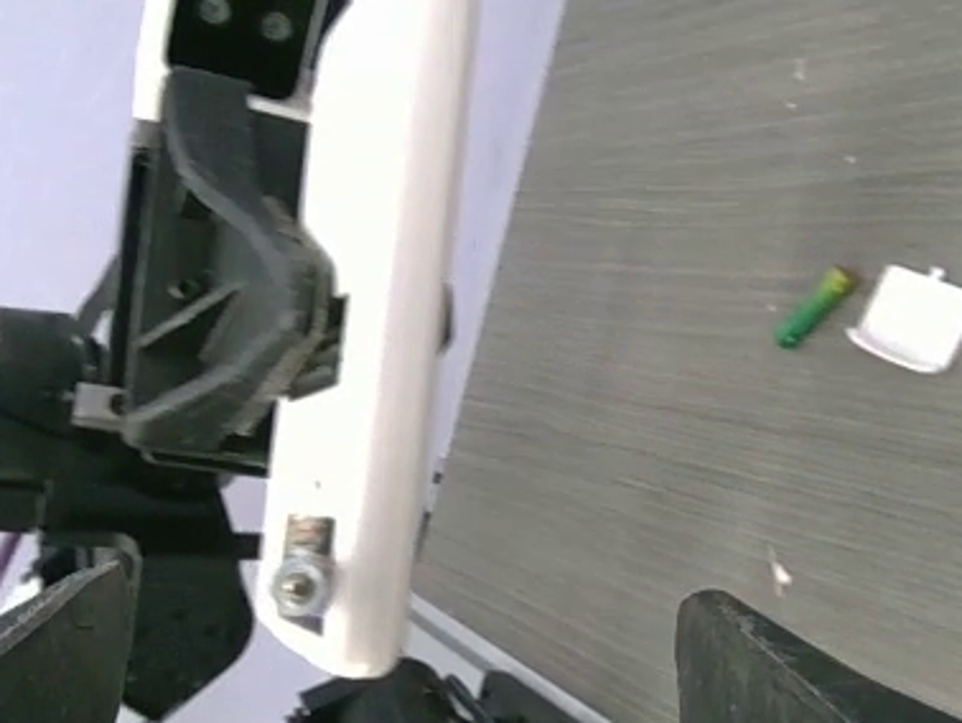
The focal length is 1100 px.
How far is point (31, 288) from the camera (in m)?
0.70
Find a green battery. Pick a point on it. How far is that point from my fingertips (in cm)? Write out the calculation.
Where the fingertips would meet: pixel (395, 612), depth ~ 14.9 cm
Green battery: pixel (836, 286), depth ~ 47.5 cm
Forward = object depth - fingertip depth = 47.5 - 14.9 = 32.6 cm
Right of the fingertips ~ 18.4 cm
Down from the fingertips ~ -10.4 cm
Total distance = sqrt(forward**2 + right**2 + down**2) = sqrt(32.6**2 + 18.4**2 + (-10.4)**2) = 38.9 cm
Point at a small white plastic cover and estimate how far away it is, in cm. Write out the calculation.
Location: (917, 319)
Opposite edges: (891, 363), (943, 275)
Span in the image = sqrt((943 - 891)**2 + (363 - 275)**2) = 102 px
Real span ~ 3.9 cm
Distance from the camera = focal length * real span / span in the image = 1100 * 3.9 / 102 = 42.1 cm
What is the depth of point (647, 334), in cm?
59.6
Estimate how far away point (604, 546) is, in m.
0.59
